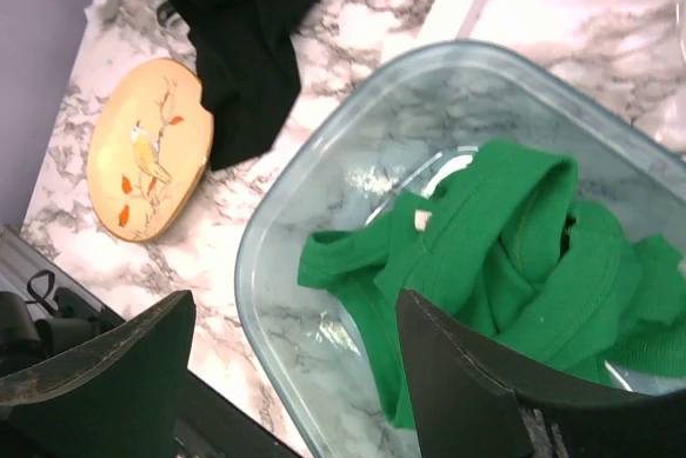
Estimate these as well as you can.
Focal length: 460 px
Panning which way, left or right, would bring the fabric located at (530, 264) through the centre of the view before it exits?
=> right
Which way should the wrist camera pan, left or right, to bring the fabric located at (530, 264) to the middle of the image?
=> right
